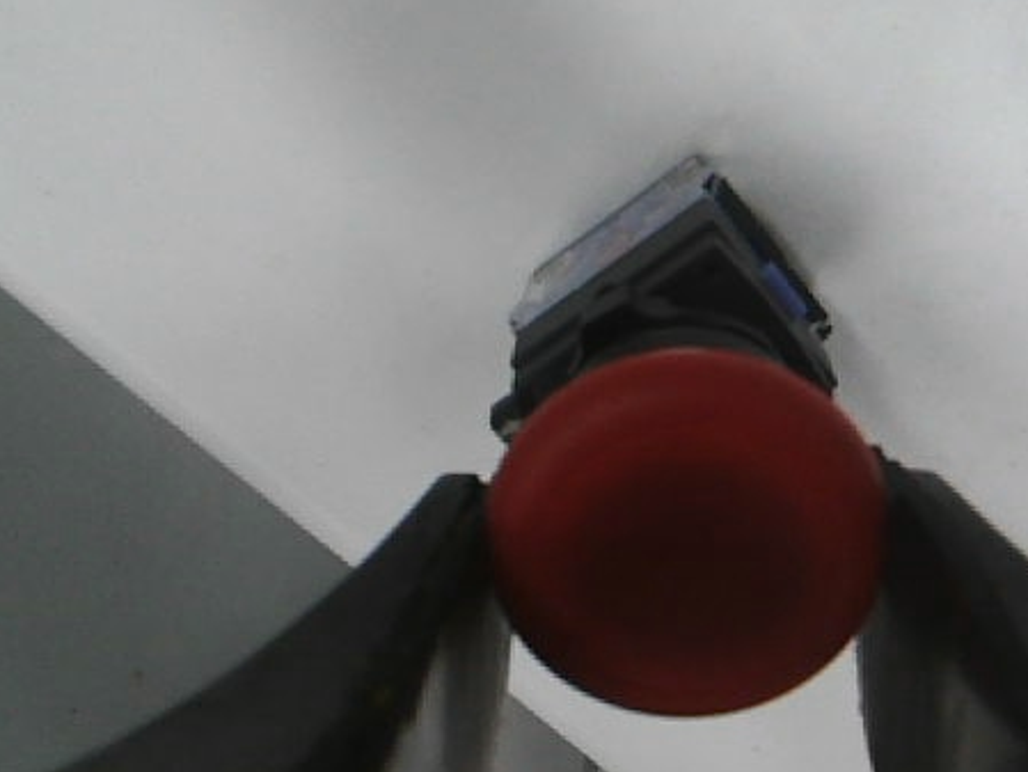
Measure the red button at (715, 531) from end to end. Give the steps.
Real span ≈ 3.8 cm
Opposite edges: (491, 531), (882, 531)
Apparent span = 882 - 491 = 391 px
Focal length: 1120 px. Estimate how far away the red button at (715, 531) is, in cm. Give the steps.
Distance from the camera = focal length * real span / apparent span = 1120 * 3.8 / 391 = 10.9 cm
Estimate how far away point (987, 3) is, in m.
0.166
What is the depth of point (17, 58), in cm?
16.2
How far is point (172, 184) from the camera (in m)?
0.169
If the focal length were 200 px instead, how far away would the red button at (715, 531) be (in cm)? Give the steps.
Distance from the camera = focal length * real span / apparent span = 200 * 3.8 / 391 = 1.9 cm
